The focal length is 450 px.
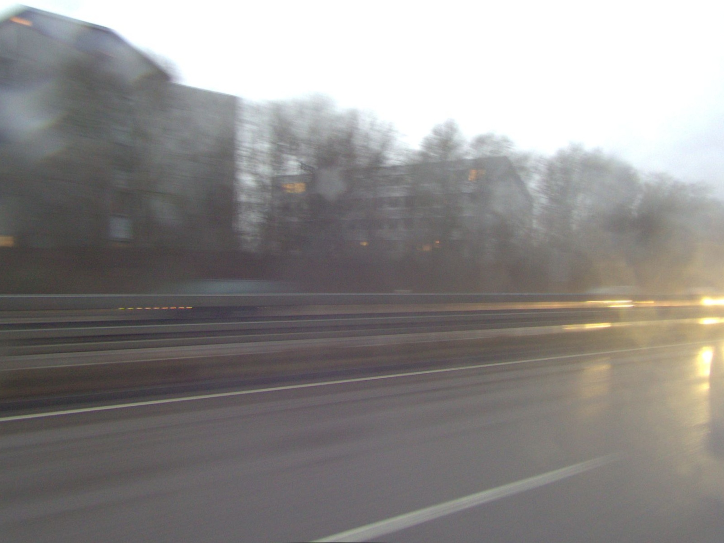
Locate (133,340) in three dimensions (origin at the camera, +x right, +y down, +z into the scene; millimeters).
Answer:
(-3219, 925, 6103)

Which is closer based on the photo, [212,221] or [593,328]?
[593,328]

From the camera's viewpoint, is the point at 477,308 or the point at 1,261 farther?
the point at 1,261

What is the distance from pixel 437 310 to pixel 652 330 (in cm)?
737

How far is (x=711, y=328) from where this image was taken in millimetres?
14368

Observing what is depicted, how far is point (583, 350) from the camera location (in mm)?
9978

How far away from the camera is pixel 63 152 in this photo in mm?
20153

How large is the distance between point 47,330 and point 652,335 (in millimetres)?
13706

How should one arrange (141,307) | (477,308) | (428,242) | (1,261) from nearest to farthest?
(141,307), (477,308), (1,261), (428,242)

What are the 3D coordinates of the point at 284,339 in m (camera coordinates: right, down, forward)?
(-1.34, 1.12, 7.64)

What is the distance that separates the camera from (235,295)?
706 centimetres

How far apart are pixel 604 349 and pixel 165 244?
20.7 metres

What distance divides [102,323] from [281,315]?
2726 mm

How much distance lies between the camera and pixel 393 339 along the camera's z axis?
9.64 meters

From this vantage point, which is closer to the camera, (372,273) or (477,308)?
(477,308)

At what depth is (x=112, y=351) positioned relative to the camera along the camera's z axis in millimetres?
6159

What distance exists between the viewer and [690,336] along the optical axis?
12319mm

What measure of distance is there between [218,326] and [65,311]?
2.05m

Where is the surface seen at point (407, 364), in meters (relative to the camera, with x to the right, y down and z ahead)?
(0.81, 1.61, 8.05)

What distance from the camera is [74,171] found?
25.4 metres

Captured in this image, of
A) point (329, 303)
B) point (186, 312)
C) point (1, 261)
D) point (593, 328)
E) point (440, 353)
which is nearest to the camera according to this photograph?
point (186, 312)

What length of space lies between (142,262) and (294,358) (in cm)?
2230

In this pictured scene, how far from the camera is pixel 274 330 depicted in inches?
284
